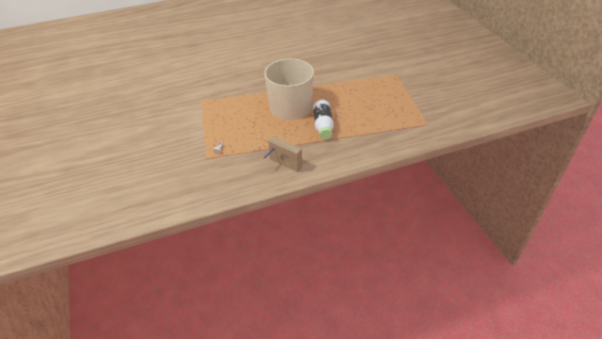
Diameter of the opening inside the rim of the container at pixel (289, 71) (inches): 4.7 in
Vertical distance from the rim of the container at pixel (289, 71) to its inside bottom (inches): 4.1 in
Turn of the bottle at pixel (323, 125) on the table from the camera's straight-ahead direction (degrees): 3 degrees
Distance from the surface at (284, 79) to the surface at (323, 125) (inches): 8.1 in
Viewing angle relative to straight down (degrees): 45 degrees
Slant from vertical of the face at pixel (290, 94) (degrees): 3 degrees
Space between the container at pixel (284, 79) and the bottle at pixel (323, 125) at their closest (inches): 0.4 in
